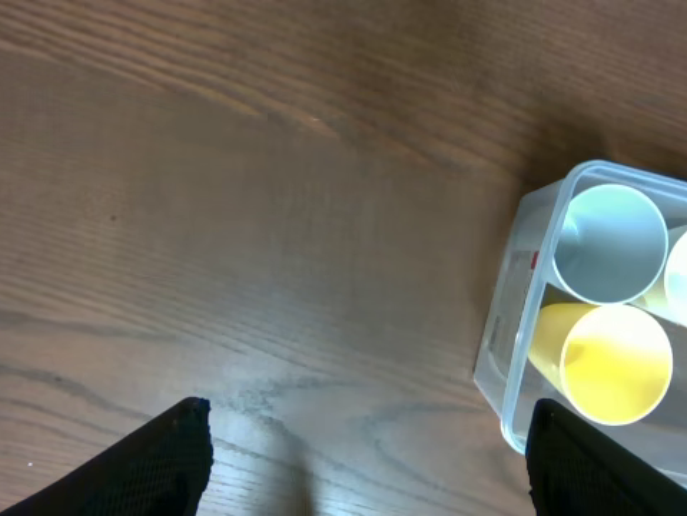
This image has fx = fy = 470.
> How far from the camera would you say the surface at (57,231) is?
~35.7 centimeters
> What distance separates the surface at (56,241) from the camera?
~35.8 centimeters
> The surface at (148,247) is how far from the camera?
~36.0 centimeters
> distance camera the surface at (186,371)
~36.6 centimeters
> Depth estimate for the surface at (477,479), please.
~37.8 centimeters
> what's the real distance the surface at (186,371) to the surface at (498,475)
~26.7 centimeters
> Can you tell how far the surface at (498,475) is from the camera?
~37.9 centimeters
